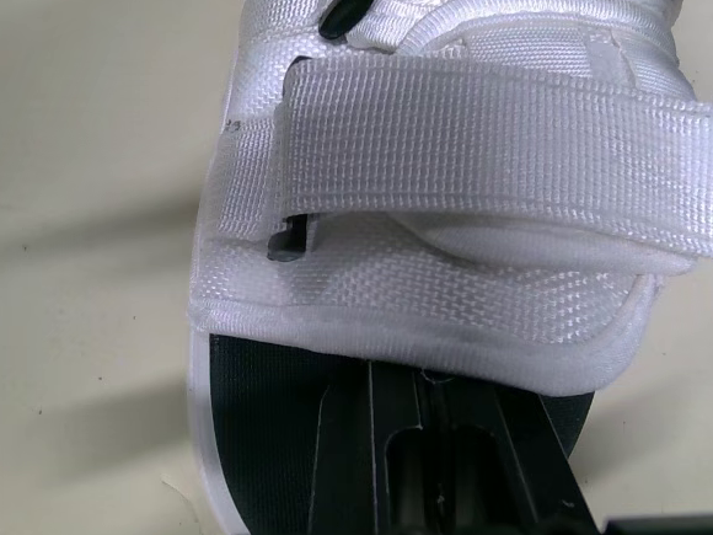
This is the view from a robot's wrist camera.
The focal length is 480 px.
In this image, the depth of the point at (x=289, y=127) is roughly 6.8 cm.
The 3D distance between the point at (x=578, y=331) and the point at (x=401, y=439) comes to 2.8 cm.
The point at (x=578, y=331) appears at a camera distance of 6.6 cm.
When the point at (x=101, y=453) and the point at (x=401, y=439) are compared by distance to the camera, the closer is the point at (x=401, y=439).
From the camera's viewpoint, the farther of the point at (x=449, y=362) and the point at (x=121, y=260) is the point at (x=121, y=260).
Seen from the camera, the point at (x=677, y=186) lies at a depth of 6.3 cm.
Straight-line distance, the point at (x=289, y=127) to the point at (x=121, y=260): 7.2 cm.
